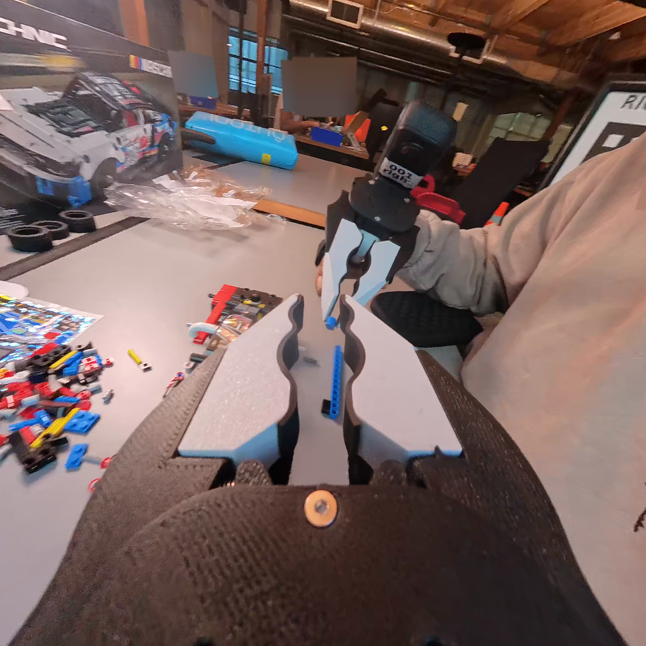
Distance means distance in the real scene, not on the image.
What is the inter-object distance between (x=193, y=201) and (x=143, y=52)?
26.9cm

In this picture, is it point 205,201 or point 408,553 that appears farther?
point 205,201

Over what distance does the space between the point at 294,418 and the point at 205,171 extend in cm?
73.7

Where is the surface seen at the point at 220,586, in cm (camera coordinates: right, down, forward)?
(-1.6, 4.0, 4.1)

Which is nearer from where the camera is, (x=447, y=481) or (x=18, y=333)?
(x=447, y=481)

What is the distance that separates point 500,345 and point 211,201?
52.9 centimetres

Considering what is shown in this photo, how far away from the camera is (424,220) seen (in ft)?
1.204

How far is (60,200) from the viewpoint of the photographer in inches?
17.18

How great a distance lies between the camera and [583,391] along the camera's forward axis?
0.215 meters

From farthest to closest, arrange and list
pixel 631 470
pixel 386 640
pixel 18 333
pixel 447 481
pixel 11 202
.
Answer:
pixel 11 202 > pixel 18 333 > pixel 631 470 > pixel 447 481 > pixel 386 640

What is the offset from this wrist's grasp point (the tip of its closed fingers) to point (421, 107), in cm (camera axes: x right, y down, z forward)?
(7.1, -14.2, 4.4)

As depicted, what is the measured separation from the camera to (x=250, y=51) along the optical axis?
480.5 centimetres

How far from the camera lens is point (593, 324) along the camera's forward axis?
0.736ft

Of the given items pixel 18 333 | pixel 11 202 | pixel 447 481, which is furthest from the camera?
pixel 11 202

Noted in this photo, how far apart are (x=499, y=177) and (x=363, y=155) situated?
1762mm

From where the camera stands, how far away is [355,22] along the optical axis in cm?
487.2

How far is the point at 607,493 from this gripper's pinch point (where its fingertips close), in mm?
235

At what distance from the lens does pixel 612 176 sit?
0.861ft

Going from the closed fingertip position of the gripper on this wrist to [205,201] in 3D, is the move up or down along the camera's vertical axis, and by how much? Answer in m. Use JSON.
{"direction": "up", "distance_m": 0.203}

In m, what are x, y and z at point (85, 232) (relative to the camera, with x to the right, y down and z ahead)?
(-0.386, -0.147, 0.442)

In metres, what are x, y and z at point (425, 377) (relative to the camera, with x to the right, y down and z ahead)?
(0.032, 0.017, 0.084)

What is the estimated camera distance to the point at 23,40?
34.0 centimetres

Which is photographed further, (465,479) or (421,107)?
(421,107)

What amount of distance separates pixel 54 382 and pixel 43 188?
366mm

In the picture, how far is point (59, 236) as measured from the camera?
407 mm

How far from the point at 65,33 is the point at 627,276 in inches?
28.24

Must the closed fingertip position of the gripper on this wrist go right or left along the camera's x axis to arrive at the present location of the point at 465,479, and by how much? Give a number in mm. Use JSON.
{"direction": "right", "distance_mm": 31}
